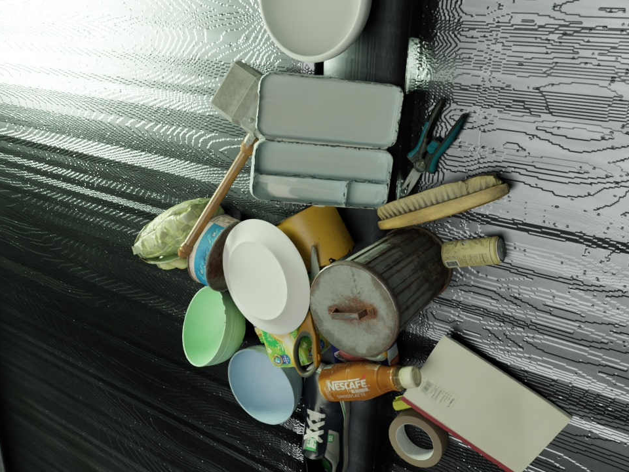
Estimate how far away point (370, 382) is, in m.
0.89
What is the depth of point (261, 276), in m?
0.93
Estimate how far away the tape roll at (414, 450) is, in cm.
98.9
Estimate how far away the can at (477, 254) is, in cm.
83.7
